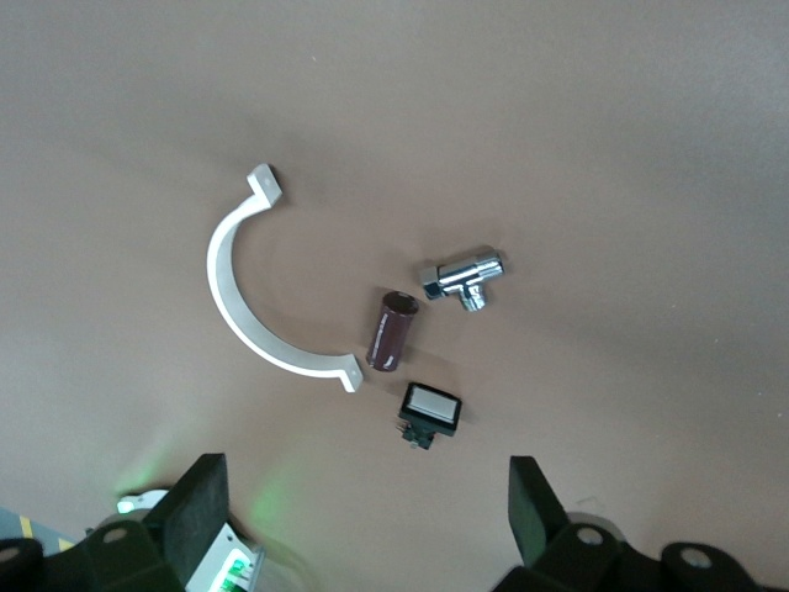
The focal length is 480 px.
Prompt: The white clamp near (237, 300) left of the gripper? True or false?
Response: true

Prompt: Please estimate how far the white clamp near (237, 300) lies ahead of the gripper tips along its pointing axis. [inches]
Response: about 10.0 inches

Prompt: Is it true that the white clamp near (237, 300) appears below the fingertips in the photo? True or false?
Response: false

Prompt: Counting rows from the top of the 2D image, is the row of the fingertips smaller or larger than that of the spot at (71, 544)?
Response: smaller

